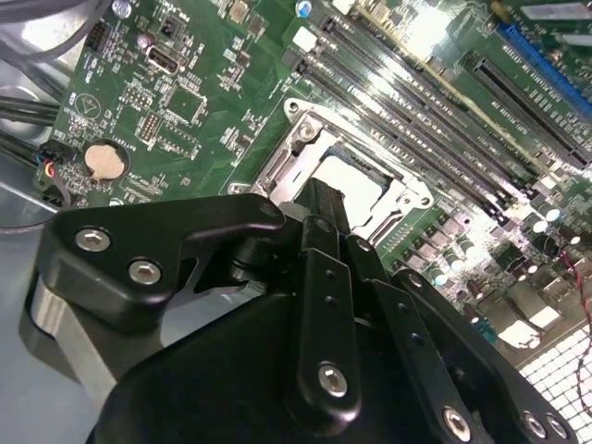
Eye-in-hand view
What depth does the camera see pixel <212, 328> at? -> Maybe 71 millimetres.
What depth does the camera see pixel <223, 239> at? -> Maybe 96 millimetres.
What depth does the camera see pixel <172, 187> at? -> Maybe 208 millimetres.
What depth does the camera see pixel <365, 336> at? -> Maybe 88 millimetres.
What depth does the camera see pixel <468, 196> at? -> Maybe 212 millimetres.
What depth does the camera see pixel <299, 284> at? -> Maybe 89 millimetres.
